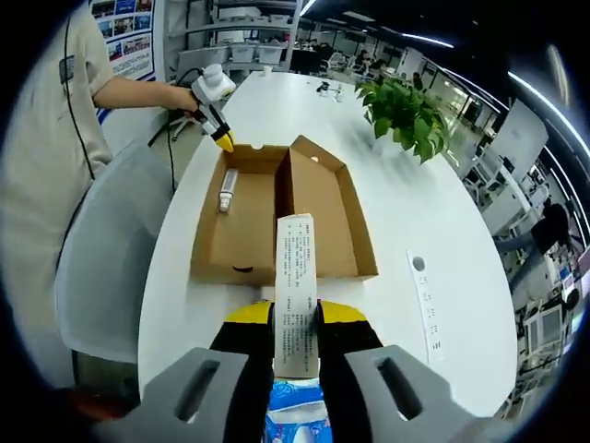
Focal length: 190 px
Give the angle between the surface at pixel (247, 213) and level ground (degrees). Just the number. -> 1
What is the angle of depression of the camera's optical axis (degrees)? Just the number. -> 53
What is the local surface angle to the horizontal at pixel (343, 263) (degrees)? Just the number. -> 31
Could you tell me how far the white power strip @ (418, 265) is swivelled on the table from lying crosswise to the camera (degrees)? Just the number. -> 83
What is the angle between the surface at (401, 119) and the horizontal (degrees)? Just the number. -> 77
